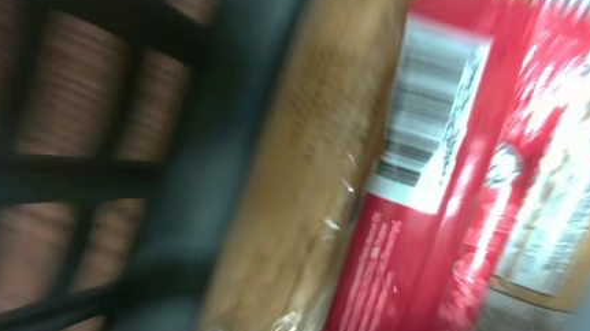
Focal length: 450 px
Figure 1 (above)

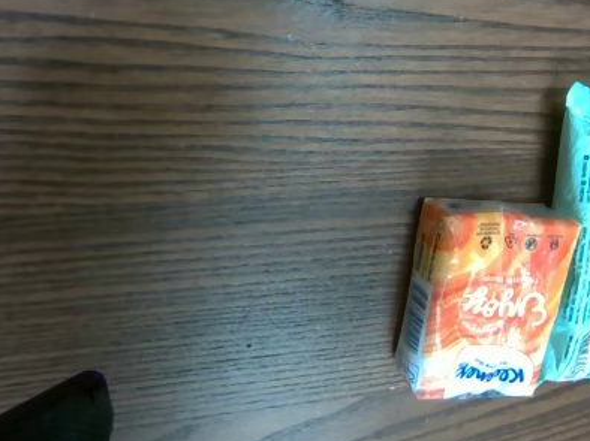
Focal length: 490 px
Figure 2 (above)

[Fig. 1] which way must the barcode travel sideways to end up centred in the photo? left
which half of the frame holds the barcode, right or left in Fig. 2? right
